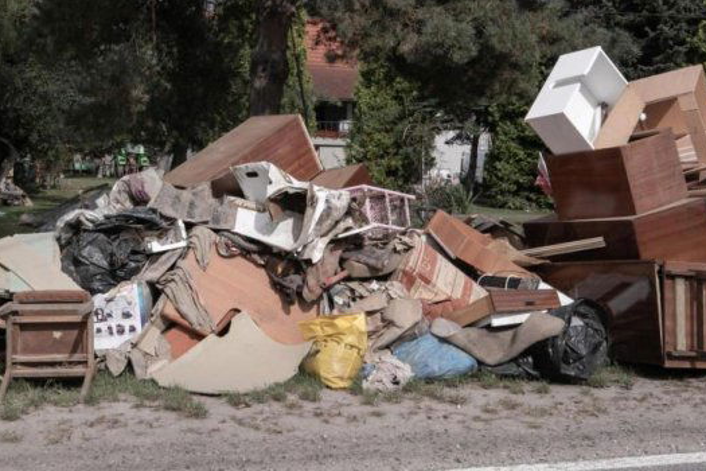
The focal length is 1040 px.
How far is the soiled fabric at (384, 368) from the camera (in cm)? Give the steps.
Edge pixels: (360, 373), (414, 373)
Real size ≈ 36.4 cm
Size in pixels = 414 − 360 = 54 px
Distance from the camera = focal length × real size / size in pixels = 1040 × 36.4 / 54 = 701.0 cm
